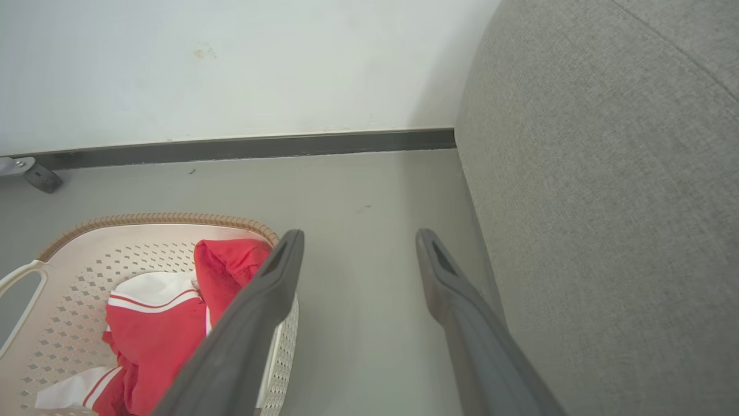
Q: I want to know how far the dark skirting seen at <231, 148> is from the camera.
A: Roughly 542 millimetres from the viewpoint.
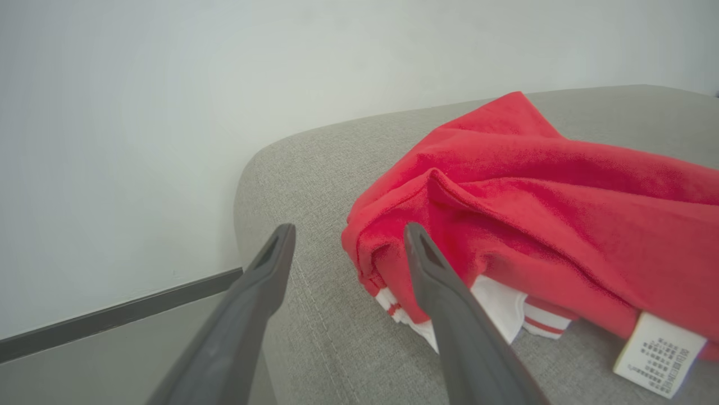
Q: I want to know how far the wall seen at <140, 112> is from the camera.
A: Roughly 324 millimetres from the viewpoint.
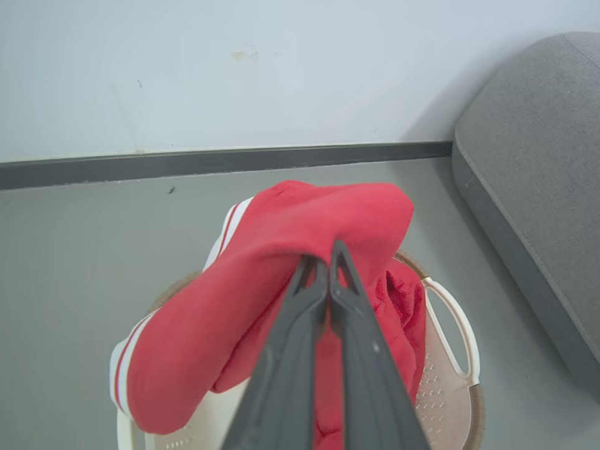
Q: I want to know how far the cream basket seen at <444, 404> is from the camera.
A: Roughly 305 millimetres from the viewpoint.
